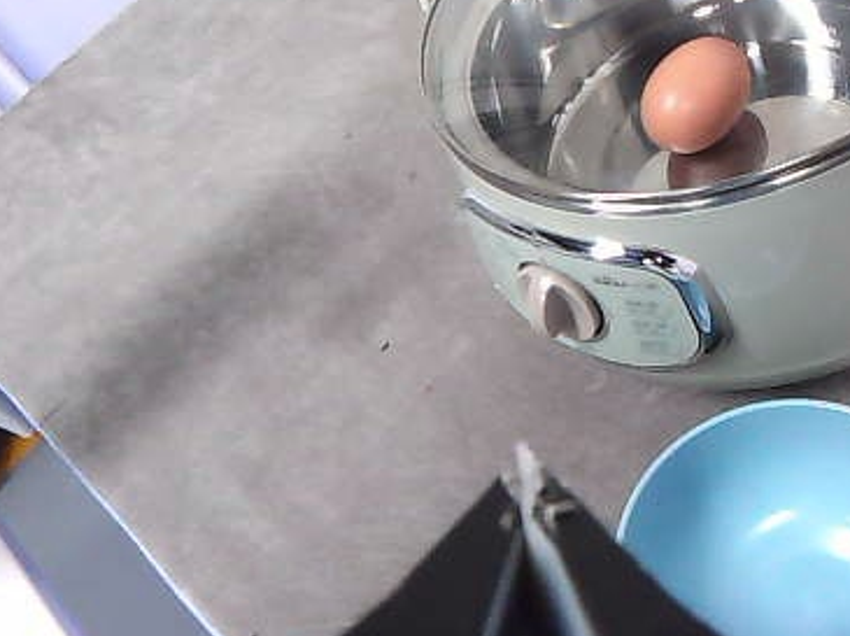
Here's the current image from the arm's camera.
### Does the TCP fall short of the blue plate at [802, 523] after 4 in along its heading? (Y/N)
Y.

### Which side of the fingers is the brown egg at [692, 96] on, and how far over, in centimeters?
Close to 7.2 cm right.

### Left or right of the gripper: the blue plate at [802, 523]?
The answer is right.

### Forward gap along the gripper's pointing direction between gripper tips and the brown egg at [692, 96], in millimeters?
Close to 340 mm.

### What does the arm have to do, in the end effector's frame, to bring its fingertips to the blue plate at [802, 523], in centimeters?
It's 10.3 cm right, 15.0 cm down and 22.2 cm forward in the gripper's frame.

